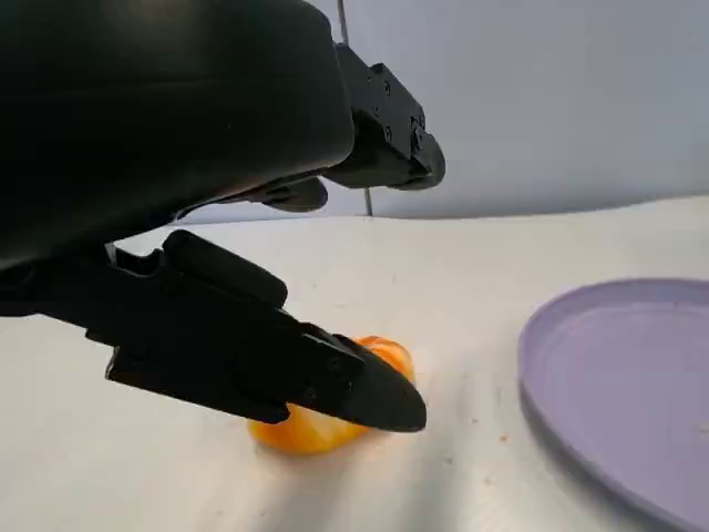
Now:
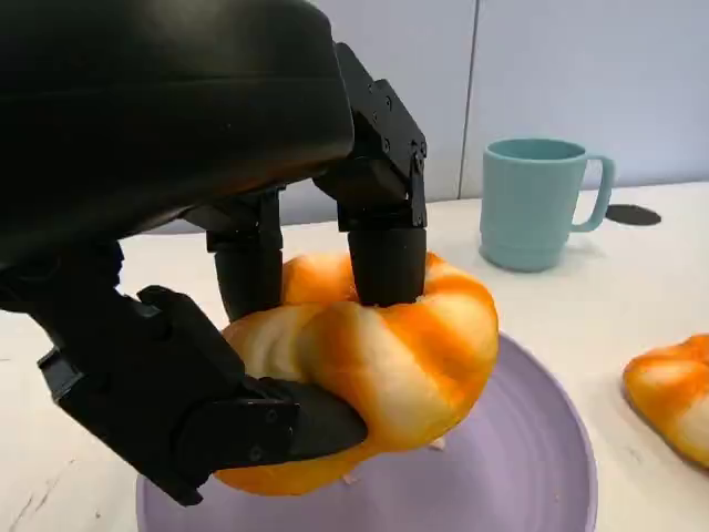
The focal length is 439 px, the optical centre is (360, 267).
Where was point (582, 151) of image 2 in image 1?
out of view
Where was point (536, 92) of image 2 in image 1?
out of view
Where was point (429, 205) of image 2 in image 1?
[690, 208]
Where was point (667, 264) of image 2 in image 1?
out of view
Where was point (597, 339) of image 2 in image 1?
out of view
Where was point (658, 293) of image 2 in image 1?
out of view
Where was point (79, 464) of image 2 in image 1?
[441, 395]
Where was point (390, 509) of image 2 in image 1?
out of view
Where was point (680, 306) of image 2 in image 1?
out of view
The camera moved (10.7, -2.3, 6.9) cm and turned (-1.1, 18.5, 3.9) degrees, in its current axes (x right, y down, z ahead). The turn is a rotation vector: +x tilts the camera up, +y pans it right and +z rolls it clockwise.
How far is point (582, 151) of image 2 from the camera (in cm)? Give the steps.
In image 1: out of view, so can't triangulate
Depth by eye ≈ 31.8 cm
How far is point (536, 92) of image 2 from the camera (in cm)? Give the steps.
In image 1: out of view, so can't triangulate
Depth by eye ≈ 44.4 cm
